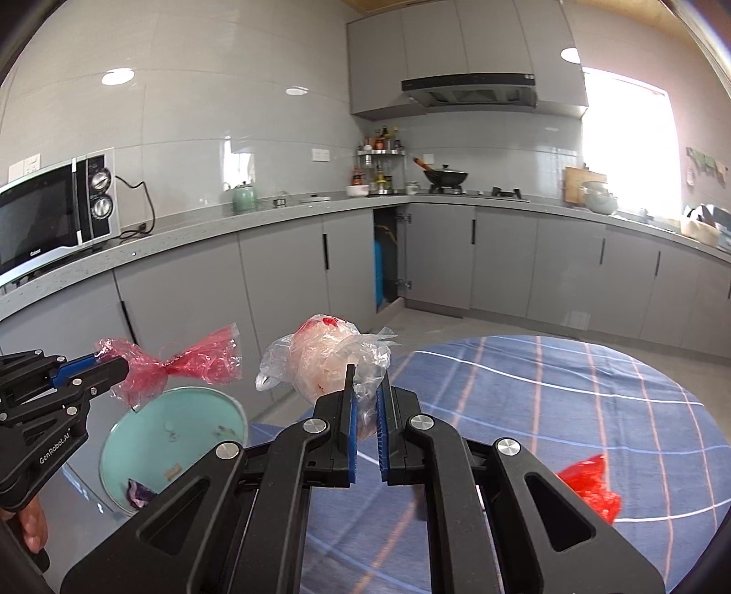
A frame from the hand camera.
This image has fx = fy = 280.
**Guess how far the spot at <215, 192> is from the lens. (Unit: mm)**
It's roughly 1212 millimeters from the lens.

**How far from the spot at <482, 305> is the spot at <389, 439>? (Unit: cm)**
They're about 178.9 centimeters apart.

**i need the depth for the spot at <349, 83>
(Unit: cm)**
The spot at <349, 83> sits about 180.0 centimeters away.

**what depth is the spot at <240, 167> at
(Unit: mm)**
Approximately 1285 millimeters.

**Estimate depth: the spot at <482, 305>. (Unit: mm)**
Looks like 1692 millimeters.

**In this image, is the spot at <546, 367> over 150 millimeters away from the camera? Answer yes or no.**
yes

